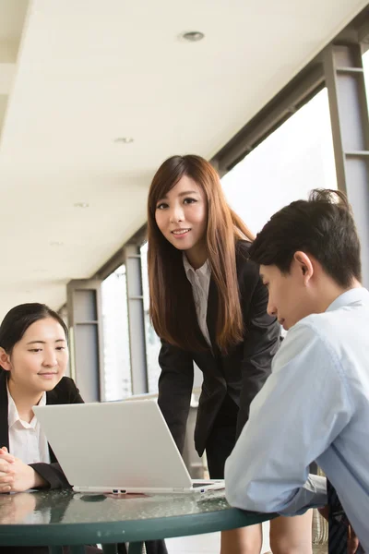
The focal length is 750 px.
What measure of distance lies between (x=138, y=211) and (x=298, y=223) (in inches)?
305

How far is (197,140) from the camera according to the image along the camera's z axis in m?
6.77

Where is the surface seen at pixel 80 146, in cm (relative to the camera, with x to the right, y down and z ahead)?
(-92, -116, 666)

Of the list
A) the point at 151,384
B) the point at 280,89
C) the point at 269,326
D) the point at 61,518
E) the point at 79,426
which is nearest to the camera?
the point at 61,518

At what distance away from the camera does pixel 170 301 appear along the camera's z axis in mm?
2096

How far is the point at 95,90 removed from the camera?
5.46 m

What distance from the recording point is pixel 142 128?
249 inches

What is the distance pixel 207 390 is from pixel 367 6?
3.22 m

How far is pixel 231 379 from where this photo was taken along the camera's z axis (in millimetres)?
2070

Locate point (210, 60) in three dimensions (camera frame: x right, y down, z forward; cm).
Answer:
(18, -146, 506)

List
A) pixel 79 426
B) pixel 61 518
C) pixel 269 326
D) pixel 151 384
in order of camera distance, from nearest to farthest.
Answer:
pixel 61 518, pixel 79 426, pixel 269 326, pixel 151 384

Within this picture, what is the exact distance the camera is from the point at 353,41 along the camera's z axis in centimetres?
485

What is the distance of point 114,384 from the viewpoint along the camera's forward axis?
12336 millimetres

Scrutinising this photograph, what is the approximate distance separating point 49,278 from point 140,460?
11.7 meters

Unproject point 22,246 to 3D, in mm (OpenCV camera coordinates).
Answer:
(-2264, -419, 10461)

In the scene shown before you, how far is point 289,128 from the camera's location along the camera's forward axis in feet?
19.5

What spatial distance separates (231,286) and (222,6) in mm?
2821

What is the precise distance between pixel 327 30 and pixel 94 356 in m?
9.24

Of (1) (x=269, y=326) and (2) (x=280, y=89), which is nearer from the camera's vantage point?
(1) (x=269, y=326)

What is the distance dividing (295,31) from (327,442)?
411cm

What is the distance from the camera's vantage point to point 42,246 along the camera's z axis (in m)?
10.4

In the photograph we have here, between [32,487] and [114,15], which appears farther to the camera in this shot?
[114,15]

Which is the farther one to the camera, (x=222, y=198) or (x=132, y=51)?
(x=132, y=51)
